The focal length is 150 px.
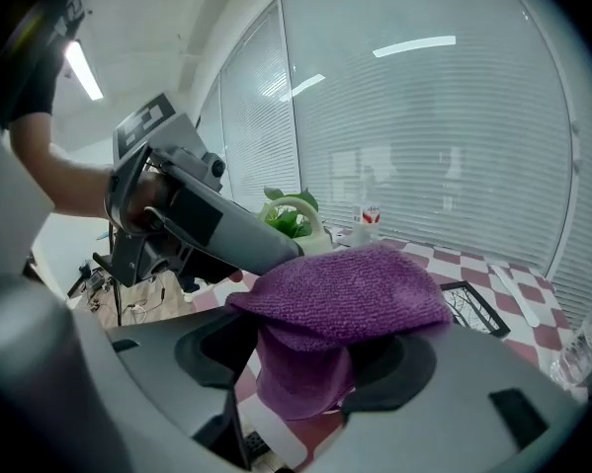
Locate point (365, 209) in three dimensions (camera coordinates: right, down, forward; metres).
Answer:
(0.168, -0.064, 0.339)

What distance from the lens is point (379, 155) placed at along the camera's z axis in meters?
0.46

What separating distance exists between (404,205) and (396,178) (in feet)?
0.34

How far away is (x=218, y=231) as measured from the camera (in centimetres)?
7.1

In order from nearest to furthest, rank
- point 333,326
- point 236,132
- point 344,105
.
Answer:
point 333,326 < point 344,105 < point 236,132

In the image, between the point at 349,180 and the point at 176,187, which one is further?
the point at 349,180

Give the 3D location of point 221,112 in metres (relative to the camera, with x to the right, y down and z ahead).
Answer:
(-0.814, -1.328, 1.218)

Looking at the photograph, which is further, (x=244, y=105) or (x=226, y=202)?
(x=244, y=105)

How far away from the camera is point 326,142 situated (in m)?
0.58

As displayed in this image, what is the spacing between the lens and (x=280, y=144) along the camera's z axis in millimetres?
780

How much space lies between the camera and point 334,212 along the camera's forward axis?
69.5cm

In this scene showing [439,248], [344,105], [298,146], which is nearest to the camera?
[439,248]

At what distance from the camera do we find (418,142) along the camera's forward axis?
13.47 inches

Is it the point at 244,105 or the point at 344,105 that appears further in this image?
the point at 244,105

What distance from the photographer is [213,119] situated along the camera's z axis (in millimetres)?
1432

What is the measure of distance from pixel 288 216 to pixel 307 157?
0.52 meters

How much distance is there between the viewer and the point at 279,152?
80.9cm

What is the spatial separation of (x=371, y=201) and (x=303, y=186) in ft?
1.66

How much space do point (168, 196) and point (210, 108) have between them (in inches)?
95.72

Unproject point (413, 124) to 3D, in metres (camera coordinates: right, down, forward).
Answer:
(0.378, -0.356, 0.328)

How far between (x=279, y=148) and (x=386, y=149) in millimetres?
601

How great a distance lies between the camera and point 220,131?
4.438 ft

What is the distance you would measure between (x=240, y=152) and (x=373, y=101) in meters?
1.11
